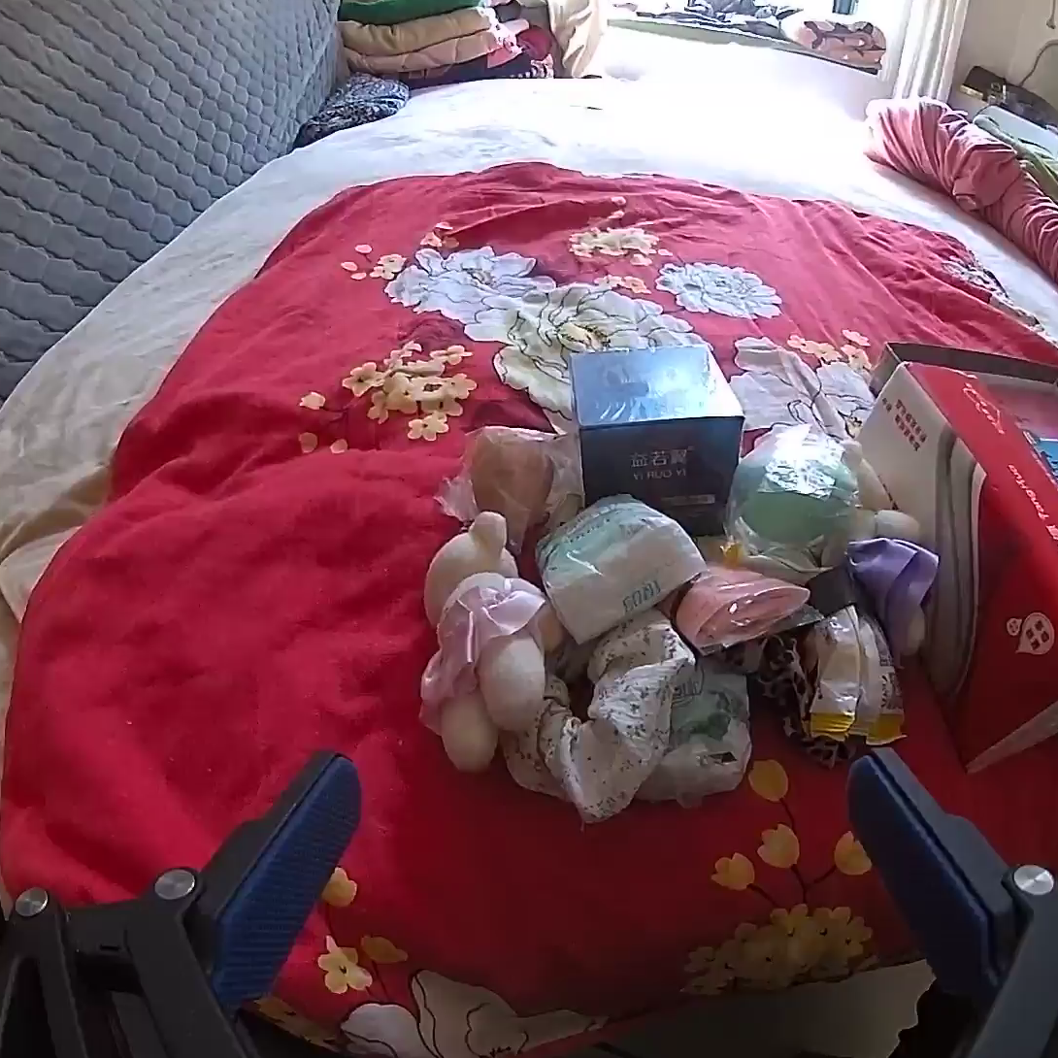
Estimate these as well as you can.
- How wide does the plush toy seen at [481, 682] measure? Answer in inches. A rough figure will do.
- About 2 in.
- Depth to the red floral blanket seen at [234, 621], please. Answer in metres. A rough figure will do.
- The red floral blanket seen at [234, 621] sits about 0.24 m away.
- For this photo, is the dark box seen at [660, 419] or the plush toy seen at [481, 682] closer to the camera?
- The nearer one is the plush toy.
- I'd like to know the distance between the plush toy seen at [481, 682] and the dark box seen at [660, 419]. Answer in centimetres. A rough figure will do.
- Close to 14 cm.
